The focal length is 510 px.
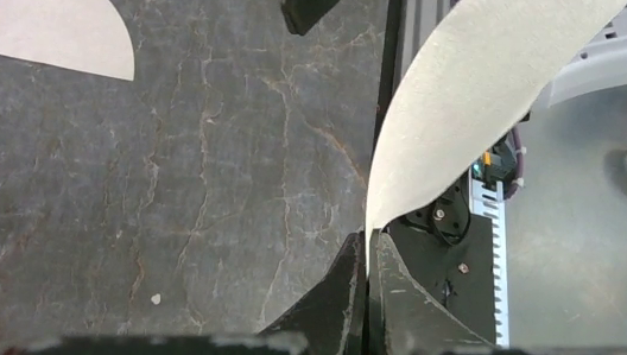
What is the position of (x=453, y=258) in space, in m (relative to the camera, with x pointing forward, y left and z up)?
(0.465, -0.130, -0.075)

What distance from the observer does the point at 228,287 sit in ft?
1.30

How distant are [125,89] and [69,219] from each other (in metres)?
0.12

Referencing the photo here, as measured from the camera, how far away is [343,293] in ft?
0.32

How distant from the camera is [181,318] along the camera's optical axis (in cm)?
37.7

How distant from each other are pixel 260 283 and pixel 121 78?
0.21 m

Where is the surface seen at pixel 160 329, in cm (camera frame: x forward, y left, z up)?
(37.0, 10.4, -10.6)

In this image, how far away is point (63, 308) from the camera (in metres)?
0.36

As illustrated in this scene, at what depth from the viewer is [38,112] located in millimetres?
414

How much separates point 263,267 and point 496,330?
0.22 meters

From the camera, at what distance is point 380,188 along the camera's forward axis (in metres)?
0.13

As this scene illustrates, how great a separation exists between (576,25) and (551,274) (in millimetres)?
447

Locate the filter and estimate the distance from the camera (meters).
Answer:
(505,46), 0.111 meters

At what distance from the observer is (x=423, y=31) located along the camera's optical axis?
59.6cm

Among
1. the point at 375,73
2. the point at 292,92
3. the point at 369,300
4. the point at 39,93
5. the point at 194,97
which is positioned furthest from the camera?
the point at 375,73

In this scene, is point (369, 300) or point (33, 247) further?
point (33, 247)

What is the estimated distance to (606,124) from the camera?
2.072 feet
